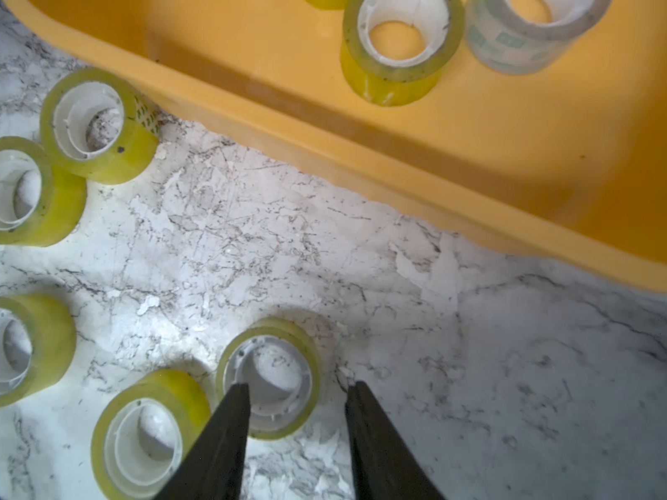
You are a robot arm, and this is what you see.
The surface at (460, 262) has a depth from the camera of 0.135 metres.
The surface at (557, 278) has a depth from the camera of 0.136 metres.
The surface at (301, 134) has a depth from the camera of 0.068 metres.
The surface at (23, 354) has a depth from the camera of 0.124 metres.
